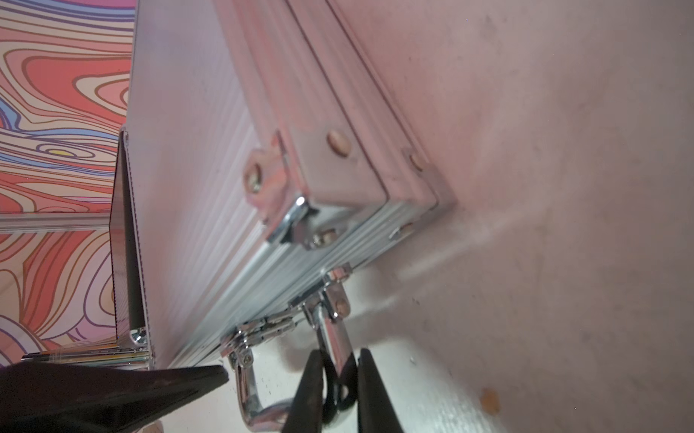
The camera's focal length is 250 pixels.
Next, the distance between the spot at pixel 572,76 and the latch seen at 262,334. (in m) 0.143 metres
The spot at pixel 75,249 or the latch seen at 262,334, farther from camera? the spot at pixel 75,249
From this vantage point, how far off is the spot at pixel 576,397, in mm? 70 millimetres
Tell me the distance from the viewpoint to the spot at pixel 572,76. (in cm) 6.8 centimetres
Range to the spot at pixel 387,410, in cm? 6.6 centimetres
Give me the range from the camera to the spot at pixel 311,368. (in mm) 80 millimetres
